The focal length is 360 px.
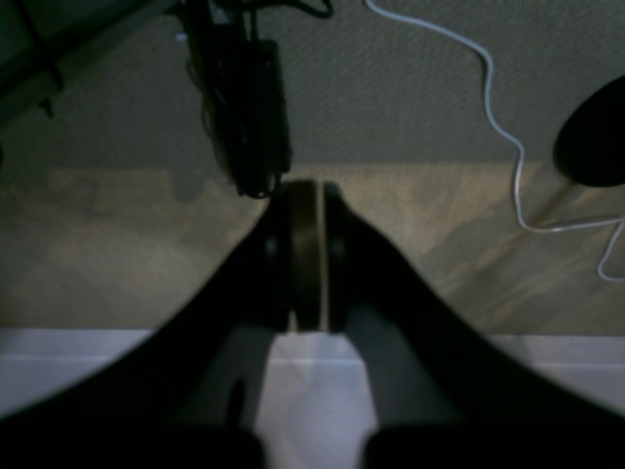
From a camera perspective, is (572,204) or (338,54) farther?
(572,204)

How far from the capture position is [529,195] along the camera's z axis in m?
0.621

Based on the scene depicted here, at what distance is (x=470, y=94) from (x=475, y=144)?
0.279ft

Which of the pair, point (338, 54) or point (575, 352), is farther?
point (575, 352)

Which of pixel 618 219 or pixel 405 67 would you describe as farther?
pixel 618 219

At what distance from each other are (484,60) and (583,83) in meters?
0.152

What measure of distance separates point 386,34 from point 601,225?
1.826 ft

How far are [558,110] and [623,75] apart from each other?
8.6cm

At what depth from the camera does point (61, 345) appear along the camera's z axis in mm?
908

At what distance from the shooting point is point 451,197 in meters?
0.627

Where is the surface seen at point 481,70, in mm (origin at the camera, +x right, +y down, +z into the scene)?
(232, -224, 484)

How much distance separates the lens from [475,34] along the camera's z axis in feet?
1.491

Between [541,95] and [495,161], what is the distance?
11.3cm

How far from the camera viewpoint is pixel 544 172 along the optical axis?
590 mm

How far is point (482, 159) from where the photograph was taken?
57.6 cm

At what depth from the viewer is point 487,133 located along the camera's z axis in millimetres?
546

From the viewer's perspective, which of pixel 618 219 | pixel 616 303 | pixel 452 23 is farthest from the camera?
pixel 616 303

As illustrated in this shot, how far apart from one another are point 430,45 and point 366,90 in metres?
0.099

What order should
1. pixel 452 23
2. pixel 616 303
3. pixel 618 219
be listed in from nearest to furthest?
pixel 452 23, pixel 618 219, pixel 616 303

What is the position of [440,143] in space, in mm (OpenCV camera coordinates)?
(201, -142, 557)

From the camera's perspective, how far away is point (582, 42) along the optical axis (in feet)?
1.508

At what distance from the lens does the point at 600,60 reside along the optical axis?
1.551 ft

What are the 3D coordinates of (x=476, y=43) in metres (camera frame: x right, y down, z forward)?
(0.214, -0.250, 0.461)
